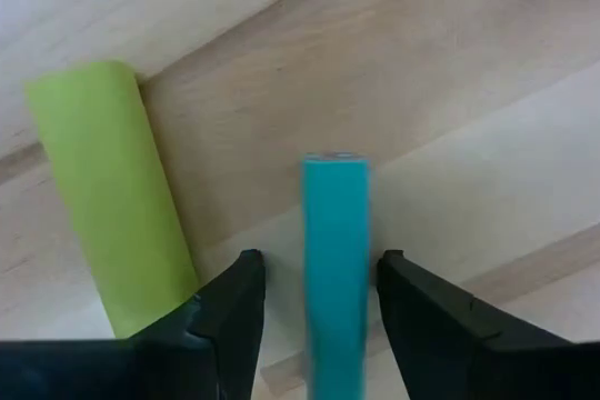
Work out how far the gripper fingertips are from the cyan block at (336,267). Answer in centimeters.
2.3 cm
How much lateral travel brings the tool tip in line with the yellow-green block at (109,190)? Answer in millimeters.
53 mm left
